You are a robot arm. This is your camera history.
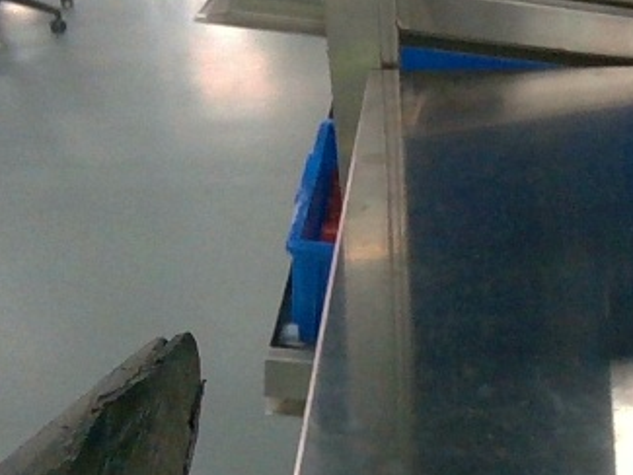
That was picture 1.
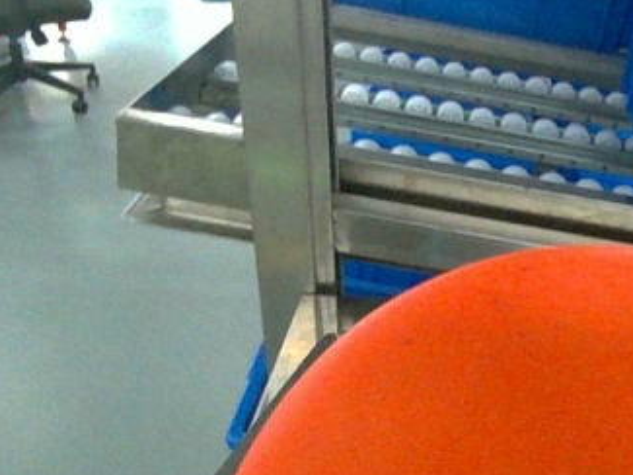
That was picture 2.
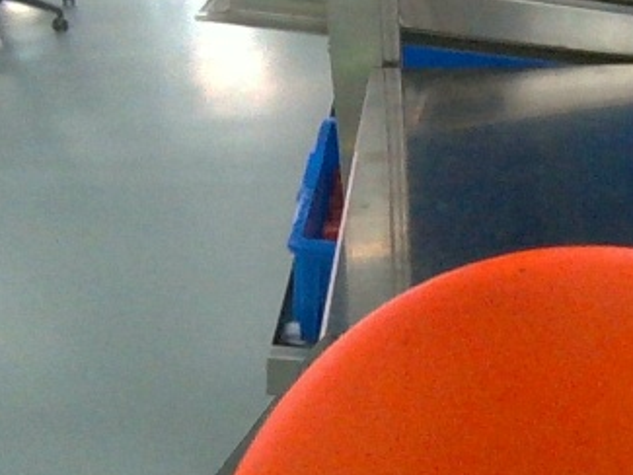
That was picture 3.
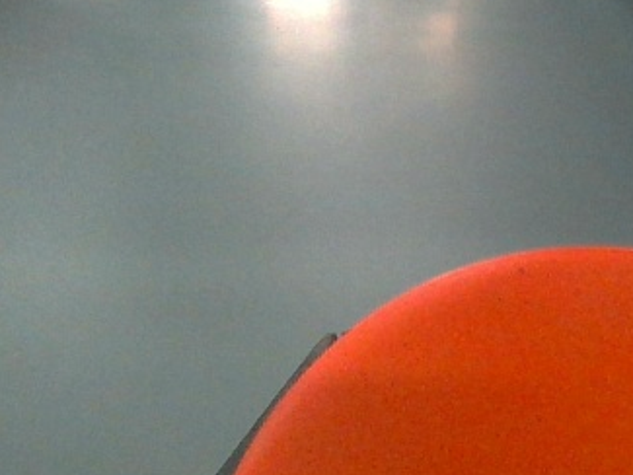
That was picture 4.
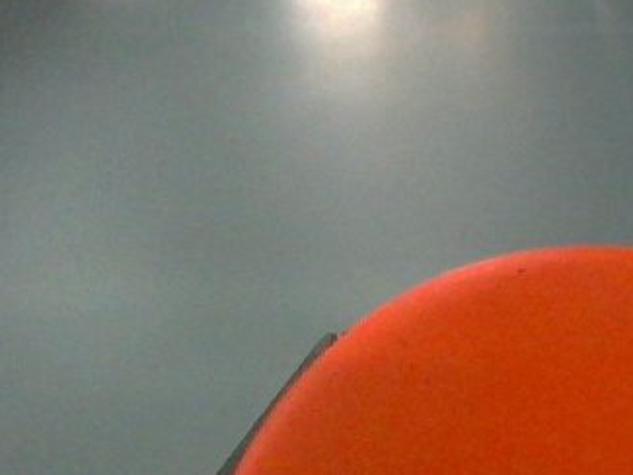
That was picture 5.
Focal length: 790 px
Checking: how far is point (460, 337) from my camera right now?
The camera is 8.5 cm from point (460, 337).
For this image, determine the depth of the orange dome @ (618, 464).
Estimated at 7.1 cm.
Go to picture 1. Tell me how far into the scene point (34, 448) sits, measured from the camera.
Point (34, 448) sits about 8.1 cm away.
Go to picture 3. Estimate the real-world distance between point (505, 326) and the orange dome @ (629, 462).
My estimate is 1.8 cm.
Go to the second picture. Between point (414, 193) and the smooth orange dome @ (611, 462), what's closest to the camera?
The smooth orange dome @ (611, 462).
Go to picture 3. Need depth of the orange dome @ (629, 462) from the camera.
Its depth is about 6.8 cm.
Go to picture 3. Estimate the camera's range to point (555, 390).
Around 7.4 cm.
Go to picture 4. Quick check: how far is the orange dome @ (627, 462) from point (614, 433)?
Roughly 0.3 cm.
